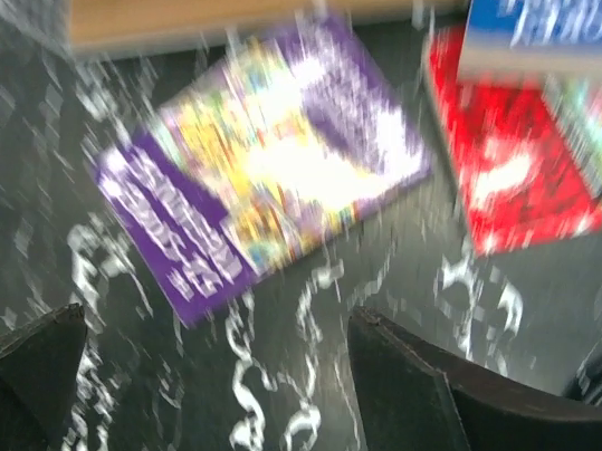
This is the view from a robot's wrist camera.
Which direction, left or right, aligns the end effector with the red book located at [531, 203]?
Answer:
Right
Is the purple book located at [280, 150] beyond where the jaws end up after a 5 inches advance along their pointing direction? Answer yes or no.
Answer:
Yes
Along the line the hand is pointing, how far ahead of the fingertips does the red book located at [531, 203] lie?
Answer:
4.7 inches
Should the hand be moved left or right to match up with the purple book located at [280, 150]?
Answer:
Right
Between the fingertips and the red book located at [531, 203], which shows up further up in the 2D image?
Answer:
The red book located at [531, 203]
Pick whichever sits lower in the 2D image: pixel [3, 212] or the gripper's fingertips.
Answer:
The gripper's fingertips
